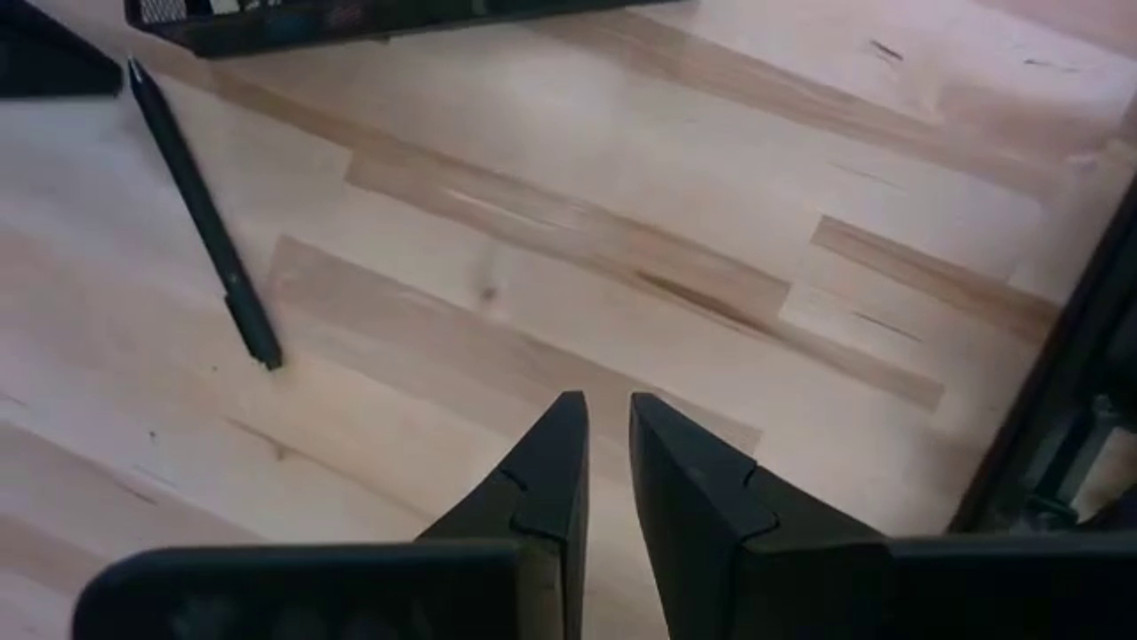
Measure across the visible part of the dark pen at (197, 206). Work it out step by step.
True size ~ 14.4 cm
Edges: (129, 59), (274, 369)
Size in the image = sqrt((274 - 129)**2 + (369 - 59)**2) = 342 px
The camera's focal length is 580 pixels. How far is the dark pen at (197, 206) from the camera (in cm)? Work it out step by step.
Distance = focal length * true size / size in the image = 580 * 14.4 / 342 = 24.4 cm
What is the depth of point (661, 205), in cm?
22.9
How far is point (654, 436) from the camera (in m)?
0.09
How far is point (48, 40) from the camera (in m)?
0.21
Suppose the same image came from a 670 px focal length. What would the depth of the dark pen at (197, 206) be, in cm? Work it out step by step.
Distance = focal length * true size / size in the image = 670 * 14.4 / 342 = 28.2 cm
